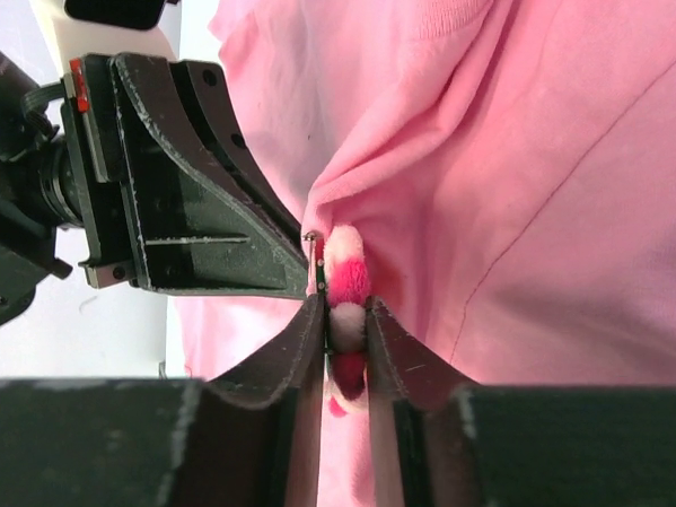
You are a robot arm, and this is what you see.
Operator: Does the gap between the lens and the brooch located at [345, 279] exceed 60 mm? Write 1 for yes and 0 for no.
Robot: 1
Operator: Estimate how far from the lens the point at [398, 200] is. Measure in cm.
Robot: About 17.0 cm from the camera.
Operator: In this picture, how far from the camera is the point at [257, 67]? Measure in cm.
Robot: Estimated at 34.6 cm.
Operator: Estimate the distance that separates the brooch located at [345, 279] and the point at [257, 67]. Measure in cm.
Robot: 27.0 cm
